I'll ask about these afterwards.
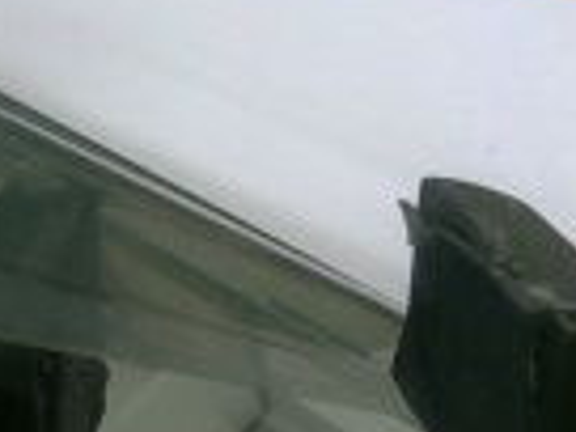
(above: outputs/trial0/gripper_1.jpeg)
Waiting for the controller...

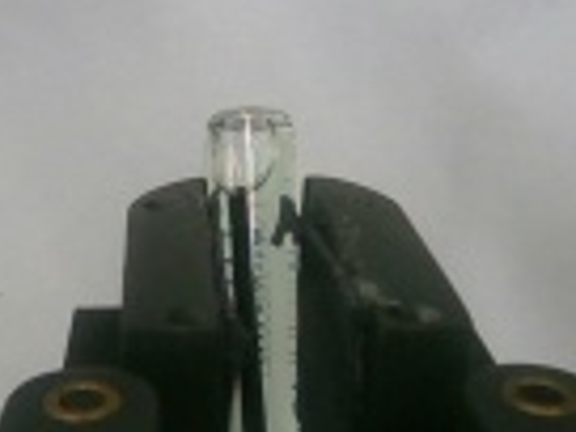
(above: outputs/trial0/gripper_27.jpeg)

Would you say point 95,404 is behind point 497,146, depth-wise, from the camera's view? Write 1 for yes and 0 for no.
0
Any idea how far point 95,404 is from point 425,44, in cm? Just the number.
10.8
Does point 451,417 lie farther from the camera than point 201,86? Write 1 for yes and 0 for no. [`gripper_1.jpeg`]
0
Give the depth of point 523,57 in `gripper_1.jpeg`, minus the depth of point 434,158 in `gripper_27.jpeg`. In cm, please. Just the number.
13.1
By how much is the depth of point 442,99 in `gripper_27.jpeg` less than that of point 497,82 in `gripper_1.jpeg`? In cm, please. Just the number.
12.2
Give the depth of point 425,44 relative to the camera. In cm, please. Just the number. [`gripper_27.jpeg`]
16.1
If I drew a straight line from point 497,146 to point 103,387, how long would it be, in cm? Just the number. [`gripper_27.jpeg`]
9.7
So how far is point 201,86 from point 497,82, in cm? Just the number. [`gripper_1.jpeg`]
9.0
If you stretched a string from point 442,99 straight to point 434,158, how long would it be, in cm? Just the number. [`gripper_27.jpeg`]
1.0
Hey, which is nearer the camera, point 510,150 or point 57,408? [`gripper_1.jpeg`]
point 57,408
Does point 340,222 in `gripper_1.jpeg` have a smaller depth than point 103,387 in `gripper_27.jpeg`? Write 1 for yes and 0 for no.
0
